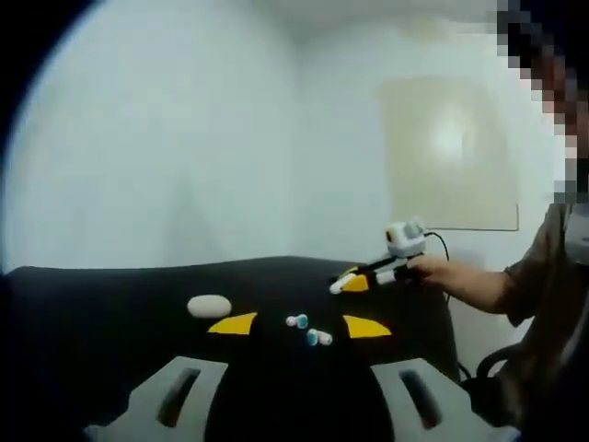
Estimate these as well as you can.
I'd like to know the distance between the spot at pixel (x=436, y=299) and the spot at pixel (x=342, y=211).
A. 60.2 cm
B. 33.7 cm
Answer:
A
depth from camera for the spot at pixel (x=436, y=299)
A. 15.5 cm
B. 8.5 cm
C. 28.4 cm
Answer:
C
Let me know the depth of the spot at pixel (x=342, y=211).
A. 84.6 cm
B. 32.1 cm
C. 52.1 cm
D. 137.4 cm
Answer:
A
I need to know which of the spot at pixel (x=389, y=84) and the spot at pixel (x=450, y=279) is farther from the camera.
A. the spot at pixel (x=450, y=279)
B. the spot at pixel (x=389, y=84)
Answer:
B
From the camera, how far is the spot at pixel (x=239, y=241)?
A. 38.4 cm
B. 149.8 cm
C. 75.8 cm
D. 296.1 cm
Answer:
C
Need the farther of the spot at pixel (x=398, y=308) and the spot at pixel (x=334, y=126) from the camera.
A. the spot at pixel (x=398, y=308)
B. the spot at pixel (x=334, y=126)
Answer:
B
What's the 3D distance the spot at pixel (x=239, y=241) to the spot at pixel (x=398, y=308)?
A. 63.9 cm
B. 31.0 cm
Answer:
A
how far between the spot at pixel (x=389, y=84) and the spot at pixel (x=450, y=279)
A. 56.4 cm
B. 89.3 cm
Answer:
B
